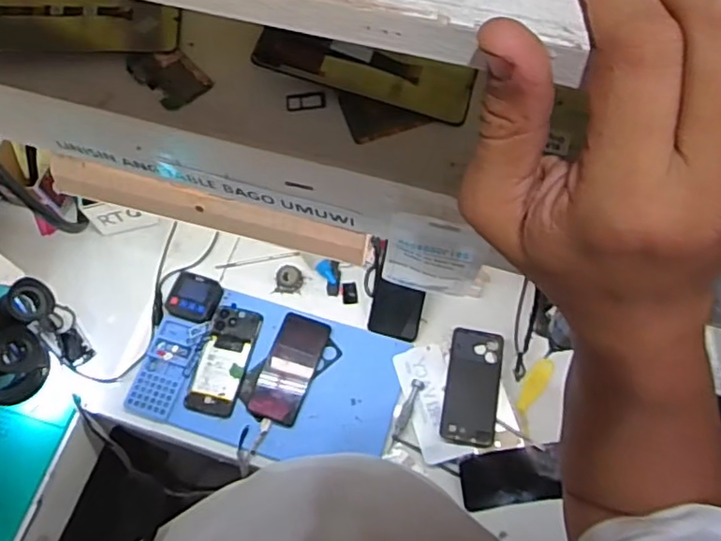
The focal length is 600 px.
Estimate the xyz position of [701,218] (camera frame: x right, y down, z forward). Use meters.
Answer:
(0.094, -0.014, 0.167)

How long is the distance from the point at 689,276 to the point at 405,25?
12.4cm

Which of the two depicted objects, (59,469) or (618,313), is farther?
(59,469)

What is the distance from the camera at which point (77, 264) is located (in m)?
1.000

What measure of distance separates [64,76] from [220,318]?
1.676ft

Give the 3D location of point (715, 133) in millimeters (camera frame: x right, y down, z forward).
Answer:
(95, -37, 160)

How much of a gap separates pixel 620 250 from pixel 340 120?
12.01 inches

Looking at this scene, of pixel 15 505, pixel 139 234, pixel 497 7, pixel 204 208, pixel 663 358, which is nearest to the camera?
pixel 497 7

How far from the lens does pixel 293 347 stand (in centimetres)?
91.6

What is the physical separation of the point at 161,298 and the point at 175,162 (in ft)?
1.658

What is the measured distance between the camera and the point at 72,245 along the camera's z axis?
1011 mm

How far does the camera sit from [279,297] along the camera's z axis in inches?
37.69

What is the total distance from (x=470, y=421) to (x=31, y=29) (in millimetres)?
696

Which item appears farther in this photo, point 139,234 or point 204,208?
point 139,234

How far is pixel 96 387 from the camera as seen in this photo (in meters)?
0.915

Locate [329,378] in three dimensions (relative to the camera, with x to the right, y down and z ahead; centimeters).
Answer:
(-4.7, 16.2, 90.0)

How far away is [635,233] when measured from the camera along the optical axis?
17.1 centimetres

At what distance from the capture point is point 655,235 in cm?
17.0

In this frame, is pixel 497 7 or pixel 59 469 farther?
pixel 59 469

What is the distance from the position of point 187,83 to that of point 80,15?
4.43 inches

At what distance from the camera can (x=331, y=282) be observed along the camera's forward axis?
3.135 feet

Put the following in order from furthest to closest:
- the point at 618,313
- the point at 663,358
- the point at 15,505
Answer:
the point at 15,505 → the point at 663,358 → the point at 618,313

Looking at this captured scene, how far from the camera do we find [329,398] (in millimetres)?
888
